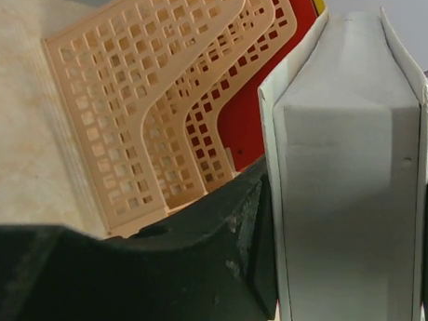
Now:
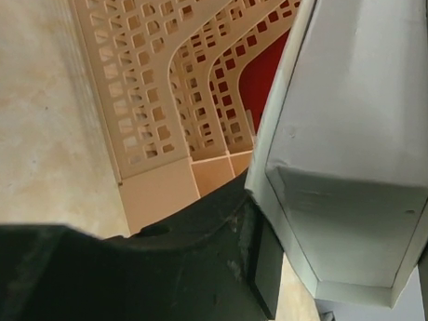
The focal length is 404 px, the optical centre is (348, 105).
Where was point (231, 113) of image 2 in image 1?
[212, 152]
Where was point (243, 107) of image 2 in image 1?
[222, 146]
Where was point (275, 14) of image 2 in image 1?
[244, 58]
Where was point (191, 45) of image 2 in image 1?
[165, 98]
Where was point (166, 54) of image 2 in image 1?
[138, 116]
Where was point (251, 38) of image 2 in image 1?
[224, 82]
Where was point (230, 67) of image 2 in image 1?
[207, 110]
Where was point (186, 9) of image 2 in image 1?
[151, 76]
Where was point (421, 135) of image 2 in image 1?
moved
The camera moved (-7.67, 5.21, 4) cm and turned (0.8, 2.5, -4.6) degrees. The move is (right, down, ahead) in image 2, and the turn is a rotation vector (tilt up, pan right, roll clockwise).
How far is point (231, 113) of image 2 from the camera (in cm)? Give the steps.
Match in image 1: (212, 152)
Lens distortion: small
With the camera's turn undone = (212, 152) rotated by (-0.8, -2.5, 4.6) degrees = (188, 147)
Parallax in x = 188 - 231 = -43 px
Pixels from centre = 188 - 348 = -160 px
Depth = (focal length * move right - pixels from centre * move ahead) / parallax = (404 * (-7.67) - (-160) * 4) / (-43) = (-3098.68 - (-640)) / (-43) = -2458.68 / (-43) = 57.2 cm
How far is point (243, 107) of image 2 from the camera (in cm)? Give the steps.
Match in image 1: (222, 146)
Lens distortion: small
With the camera's turn undone = (222, 146) rotated by (-0.8, -2.5, 4.6) degrees = (199, 141)
Parallax in x = 199 - 243 = -44 px
Pixels from centre = 199 - 348 = -149 px
Depth = (focal length * move right - pixels from centre * move ahead) / parallax = (404 * (-7.67) - (-149) * 4) / (-44) = (-3098.68 - (-596)) / (-44) = -2502.68 / (-44) = 56.9 cm
